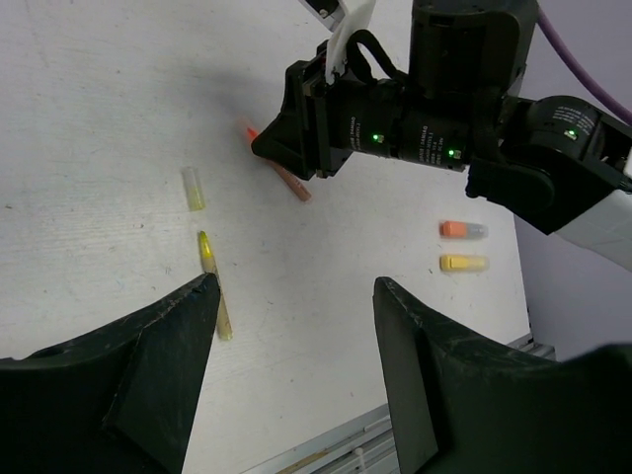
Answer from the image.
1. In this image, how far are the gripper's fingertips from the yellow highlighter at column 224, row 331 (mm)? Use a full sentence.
The yellow highlighter at column 224, row 331 is located 242 mm from the end effector's fingertips.
